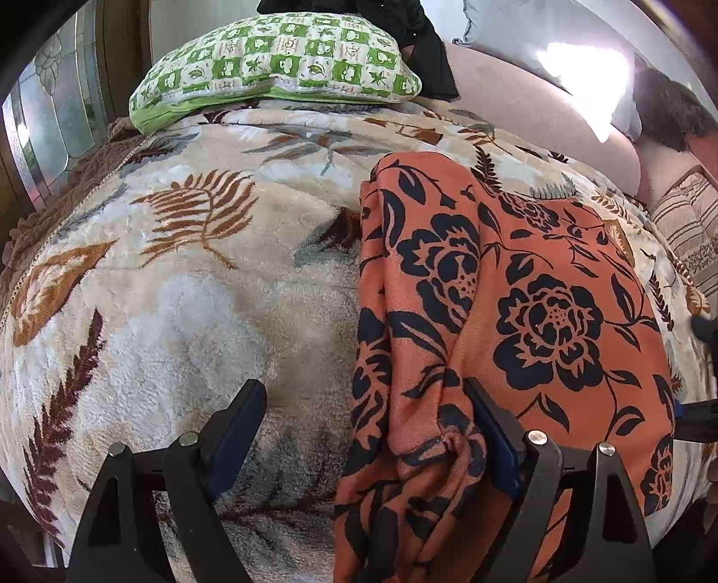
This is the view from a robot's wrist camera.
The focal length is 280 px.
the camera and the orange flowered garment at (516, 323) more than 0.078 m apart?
yes

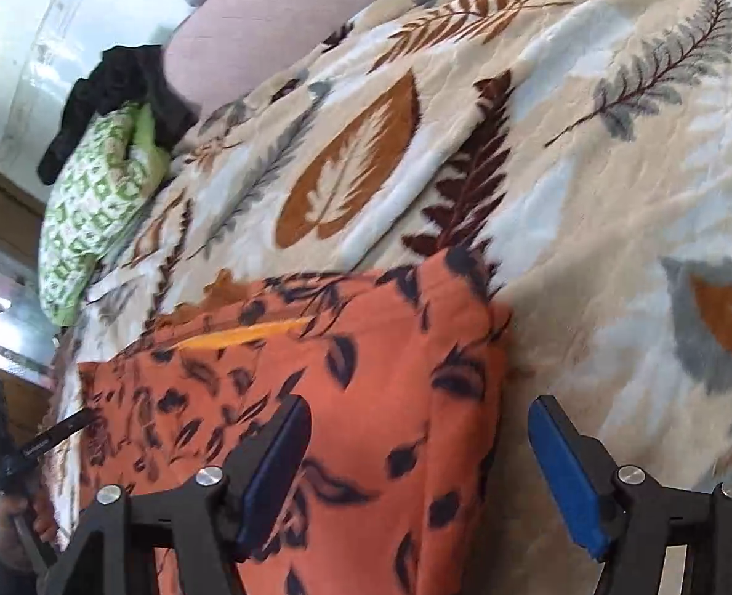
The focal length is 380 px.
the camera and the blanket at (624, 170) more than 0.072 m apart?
yes

